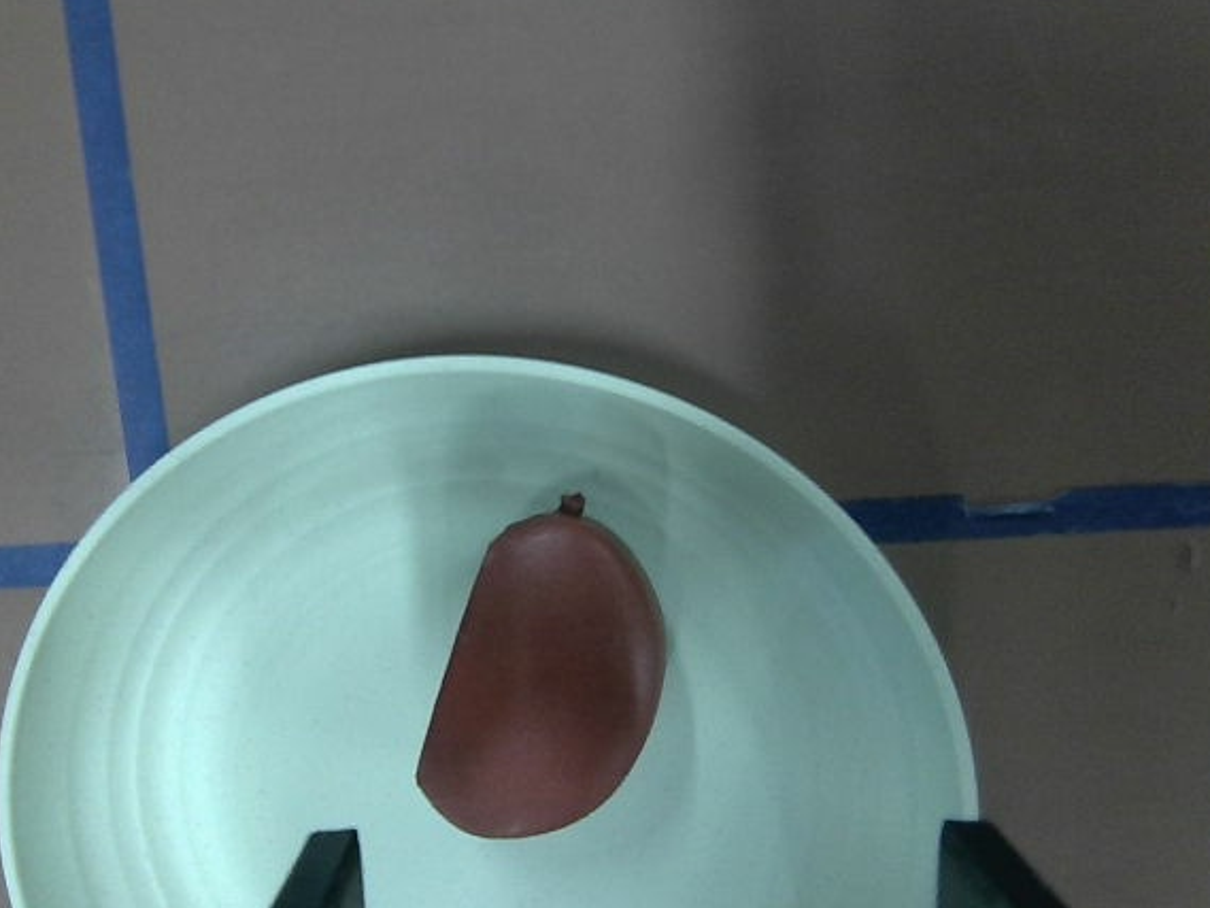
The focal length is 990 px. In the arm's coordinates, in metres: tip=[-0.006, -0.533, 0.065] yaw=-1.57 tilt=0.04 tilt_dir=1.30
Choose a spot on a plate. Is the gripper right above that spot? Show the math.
Plate: at (232, 660)
Spot straight below the gripper: (635, 737)
Error right in the image ≈ -0.089 m
Error up in the image ≈ 0.018 m
Image right, in the arm's axes = (cos(yaw), sin(yaw)) = (cos(-1.57), sin(-1.57)) = (0.001, -1.000)
Image up, in the arm's axes = (-sin(yaw), cos(yaw)) = (1.000, 0.001)
Move = error right * image right + error up * image up = -0.089 * (0.001, -1.000) + 0.018 * (1.000, 0.001) = (0.018, 0.089) m
Target = tip + move = (-0.006, -0.533) + (0.018, 0.089) = (0.012, -0.444) m
Length of the move = sqrt(0.018^2 + 0.089^2) = 0.091 m
Lined up (within 0.02 m)? 0.091 >= 0.02, so no
